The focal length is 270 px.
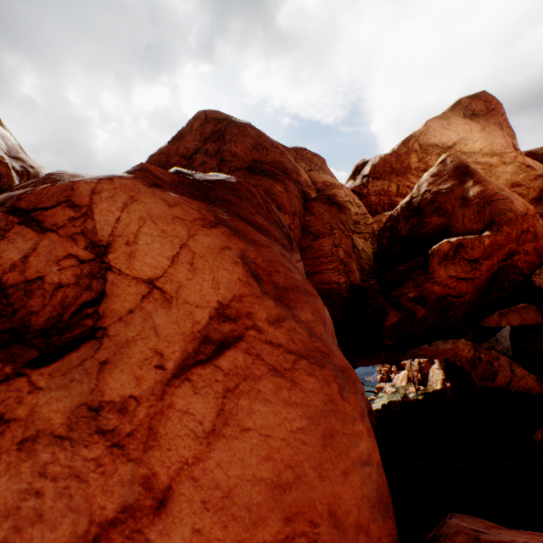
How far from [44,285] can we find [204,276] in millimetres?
3946

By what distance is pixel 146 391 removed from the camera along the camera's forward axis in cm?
560

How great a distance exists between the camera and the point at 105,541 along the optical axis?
165 inches

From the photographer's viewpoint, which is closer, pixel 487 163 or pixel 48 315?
pixel 48 315

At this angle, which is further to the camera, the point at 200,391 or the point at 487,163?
the point at 487,163

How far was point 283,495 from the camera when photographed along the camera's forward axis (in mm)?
5688

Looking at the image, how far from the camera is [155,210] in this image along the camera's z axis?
852 centimetres

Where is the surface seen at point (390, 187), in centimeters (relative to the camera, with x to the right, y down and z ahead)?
(1519, -1065, 3459)

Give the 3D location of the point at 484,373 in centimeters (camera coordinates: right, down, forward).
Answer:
(1450, 695, 1845)

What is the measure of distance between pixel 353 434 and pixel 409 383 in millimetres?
50847

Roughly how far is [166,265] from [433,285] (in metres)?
16.1

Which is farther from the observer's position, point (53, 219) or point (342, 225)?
point (342, 225)

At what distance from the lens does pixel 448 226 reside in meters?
18.5

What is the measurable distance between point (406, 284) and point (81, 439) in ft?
61.0

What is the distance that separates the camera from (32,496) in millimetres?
4148

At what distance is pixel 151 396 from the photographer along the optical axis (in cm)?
556

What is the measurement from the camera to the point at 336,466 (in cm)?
658

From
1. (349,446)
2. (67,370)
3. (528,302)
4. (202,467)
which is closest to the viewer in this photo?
(202,467)

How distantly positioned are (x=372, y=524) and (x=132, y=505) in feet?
18.6

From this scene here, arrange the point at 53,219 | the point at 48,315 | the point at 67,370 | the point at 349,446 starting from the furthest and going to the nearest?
the point at 53,219 → the point at 349,446 → the point at 48,315 → the point at 67,370

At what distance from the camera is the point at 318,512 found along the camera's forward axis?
5938 millimetres

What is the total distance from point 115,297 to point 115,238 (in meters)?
1.76

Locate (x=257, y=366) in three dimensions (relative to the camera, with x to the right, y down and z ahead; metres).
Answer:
(-0.36, 2.46, 7.00)
